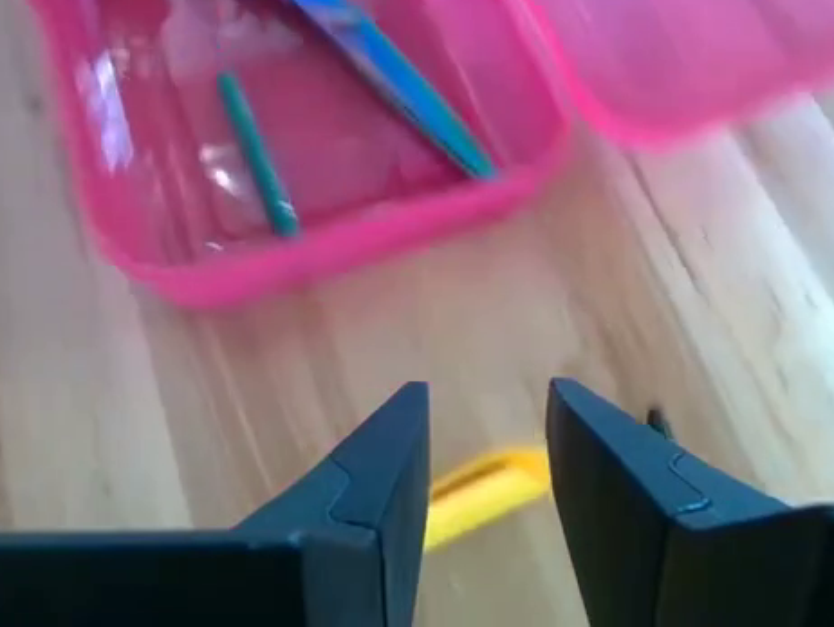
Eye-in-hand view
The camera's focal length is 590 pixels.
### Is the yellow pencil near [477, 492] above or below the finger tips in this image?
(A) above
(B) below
(B)

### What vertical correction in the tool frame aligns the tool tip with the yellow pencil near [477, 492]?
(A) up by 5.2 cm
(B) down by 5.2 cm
(B)

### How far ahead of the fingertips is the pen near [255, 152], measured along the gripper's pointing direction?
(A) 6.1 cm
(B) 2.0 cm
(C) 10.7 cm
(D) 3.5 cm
(C)

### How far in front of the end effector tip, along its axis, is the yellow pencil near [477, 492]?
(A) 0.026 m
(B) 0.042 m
(B)

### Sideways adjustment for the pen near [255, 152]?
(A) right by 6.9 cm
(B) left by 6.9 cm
(B)

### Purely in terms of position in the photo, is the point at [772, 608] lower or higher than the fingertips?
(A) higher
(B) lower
(B)

